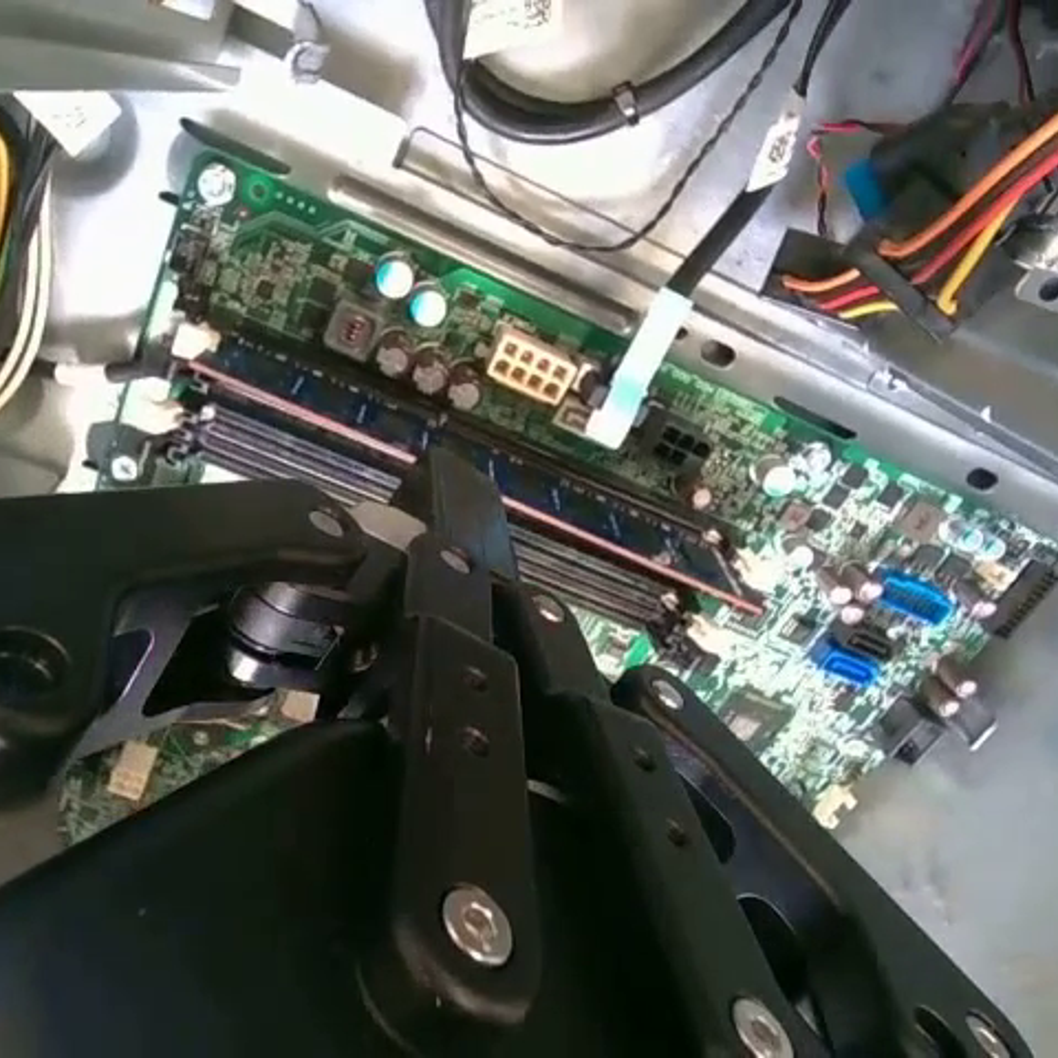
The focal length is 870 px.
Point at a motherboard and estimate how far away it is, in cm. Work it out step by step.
Location: (823, 589)
Edges: (166, 264), (977, 692)
Size in pixels = sqrt((977 - 166)**2 + (692 - 264)**2) = 917 px
Actual size ~ 23.9 cm
Depth = focal length * actual size / size in pixels = 870 * 23.9 / 917 = 22.7 cm
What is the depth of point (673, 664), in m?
0.25
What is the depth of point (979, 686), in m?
0.24
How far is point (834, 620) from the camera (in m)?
0.24
